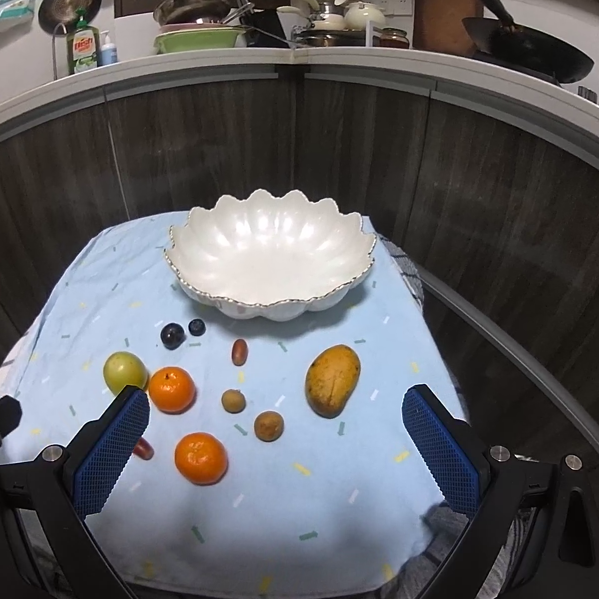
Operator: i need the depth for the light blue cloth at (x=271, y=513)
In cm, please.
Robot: I'd say 20.8 centimetres.
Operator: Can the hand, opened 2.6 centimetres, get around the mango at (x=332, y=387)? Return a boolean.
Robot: False
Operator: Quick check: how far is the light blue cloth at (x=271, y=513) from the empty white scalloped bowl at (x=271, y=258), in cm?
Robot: Roughly 35.5 centimetres in a straight line.
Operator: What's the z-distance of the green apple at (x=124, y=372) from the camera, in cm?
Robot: Estimated at 27.6 centimetres.
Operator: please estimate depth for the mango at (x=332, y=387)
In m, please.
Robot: Around 0.275 metres.
